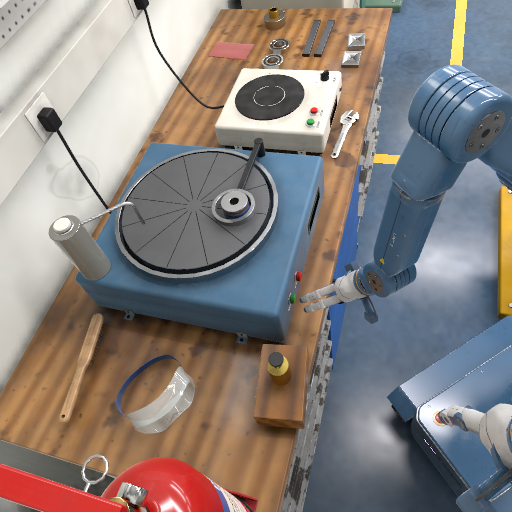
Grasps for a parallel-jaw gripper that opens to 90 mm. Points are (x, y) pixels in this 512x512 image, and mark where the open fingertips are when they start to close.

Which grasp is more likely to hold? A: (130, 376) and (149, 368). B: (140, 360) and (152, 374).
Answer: B

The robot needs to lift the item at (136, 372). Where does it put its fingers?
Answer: [[135, 365], [145, 379]]

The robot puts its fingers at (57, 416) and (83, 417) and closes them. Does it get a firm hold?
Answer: No

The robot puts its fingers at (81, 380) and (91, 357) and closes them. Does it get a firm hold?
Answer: No

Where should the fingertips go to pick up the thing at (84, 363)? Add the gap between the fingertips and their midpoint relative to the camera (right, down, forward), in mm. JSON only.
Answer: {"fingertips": [[76, 360], [103, 359]], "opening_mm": 70, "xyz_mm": [-403, 251, 1125]}

